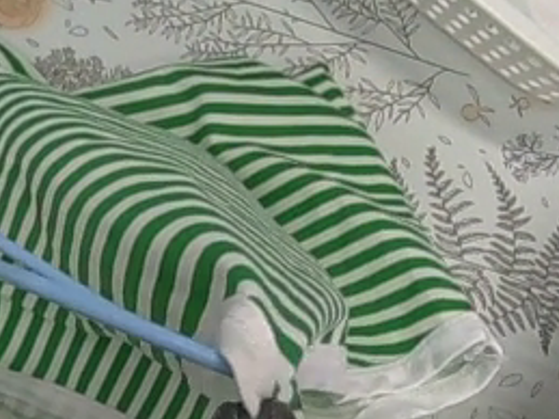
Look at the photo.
Which is farther out, pixel (352,264) or pixel (486,176)? Answer: Pixel (486,176), I'd say.
Based on this photo, what's the distance between pixel (400,106) and pixel (160,44)? Answer: Estimated: 11.9cm.
How far from the camera would you say pixel (400,106) is? Answer: Roughly 42.2cm from the viewpoint.
Estimate the distance that separates pixel (473,400) and pixel (335,178). Answer: 12.8cm
Estimate the camera's range to pixel (473,400). Answer: Pixel (473,400) sits about 40.1cm away.
Where along the depth axis is pixel (106,7), counting from the camera? Answer: Looks like 41.5cm.
Estimate the distance that separates pixel (106,7) and pixel (352,264). Answer: It's about 17.7cm.
